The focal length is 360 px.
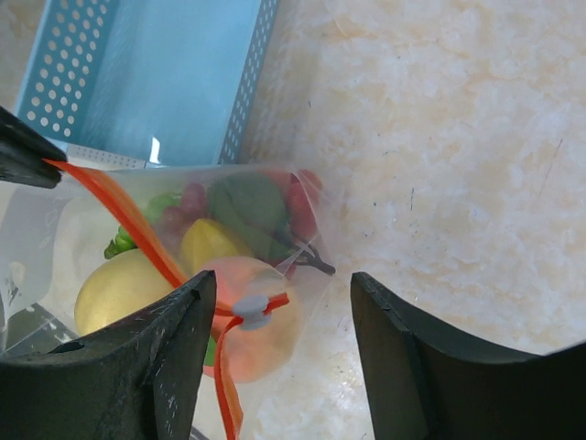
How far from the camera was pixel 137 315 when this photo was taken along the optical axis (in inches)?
3.64

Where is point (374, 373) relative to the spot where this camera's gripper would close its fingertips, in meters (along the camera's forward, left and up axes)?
(-0.040, -0.028, -0.026)

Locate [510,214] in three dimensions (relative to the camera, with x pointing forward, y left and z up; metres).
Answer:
(0.370, -0.226, 0.008)

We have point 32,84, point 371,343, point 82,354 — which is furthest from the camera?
point 32,84

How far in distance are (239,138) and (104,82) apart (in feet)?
0.61

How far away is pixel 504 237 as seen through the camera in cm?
36.8

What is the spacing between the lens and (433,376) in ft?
0.22

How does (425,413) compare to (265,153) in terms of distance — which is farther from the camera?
(265,153)

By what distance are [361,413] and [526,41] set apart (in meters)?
0.43

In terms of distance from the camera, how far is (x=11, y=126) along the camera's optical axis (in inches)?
4.66

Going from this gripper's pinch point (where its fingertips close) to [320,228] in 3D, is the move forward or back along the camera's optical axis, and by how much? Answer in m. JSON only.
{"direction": "forward", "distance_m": 0.237}

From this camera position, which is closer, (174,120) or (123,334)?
(123,334)

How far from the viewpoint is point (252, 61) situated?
36.1 centimetres

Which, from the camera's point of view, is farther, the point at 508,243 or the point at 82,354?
the point at 508,243

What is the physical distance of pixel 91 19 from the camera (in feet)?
1.29

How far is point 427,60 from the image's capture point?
392 mm

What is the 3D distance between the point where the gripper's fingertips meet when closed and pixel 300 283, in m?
0.23

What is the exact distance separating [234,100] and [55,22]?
20.3 centimetres

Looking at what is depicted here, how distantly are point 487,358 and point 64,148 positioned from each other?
1.252ft

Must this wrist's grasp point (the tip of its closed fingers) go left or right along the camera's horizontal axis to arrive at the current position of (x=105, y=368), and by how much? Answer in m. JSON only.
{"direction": "left", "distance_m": 0.027}

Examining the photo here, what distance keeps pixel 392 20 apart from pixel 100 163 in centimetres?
34.4

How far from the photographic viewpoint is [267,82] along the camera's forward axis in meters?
0.41

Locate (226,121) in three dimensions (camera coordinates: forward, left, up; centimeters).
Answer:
(32.8, 6.1, 9.3)

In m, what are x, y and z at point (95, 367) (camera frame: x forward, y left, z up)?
(0.054, 0.030, -0.022)

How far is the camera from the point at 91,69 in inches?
16.14

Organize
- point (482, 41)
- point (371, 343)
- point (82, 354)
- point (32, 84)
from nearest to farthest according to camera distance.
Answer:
point (82, 354)
point (371, 343)
point (32, 84)
point (482, 41)

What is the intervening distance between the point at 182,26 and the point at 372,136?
0.26 meters
